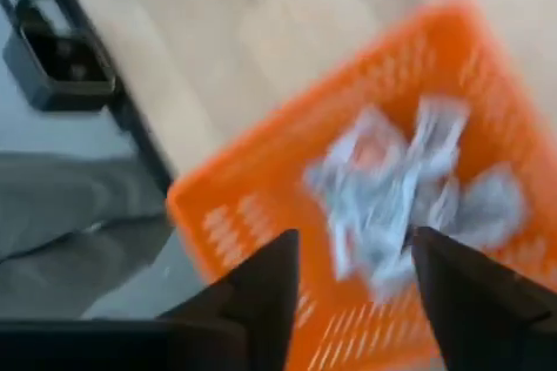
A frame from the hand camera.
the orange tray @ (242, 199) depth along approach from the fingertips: 10 centimeters.
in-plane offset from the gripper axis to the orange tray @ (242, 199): Left by 5 centimeters / down by 3 centimeters.
